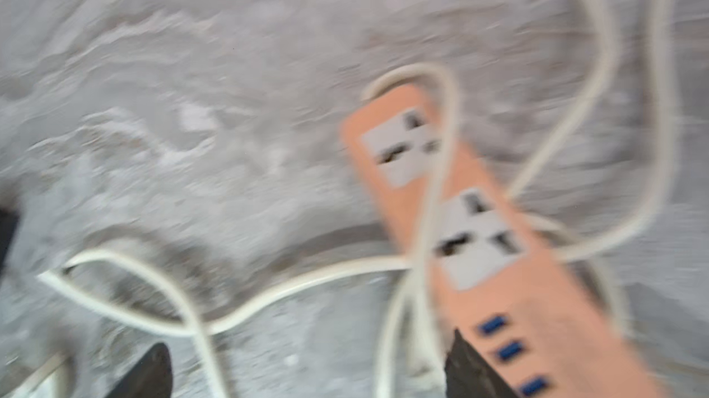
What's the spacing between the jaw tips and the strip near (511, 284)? approx. 102 millimeters
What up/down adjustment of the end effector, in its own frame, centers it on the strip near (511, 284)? 28 millimeters down
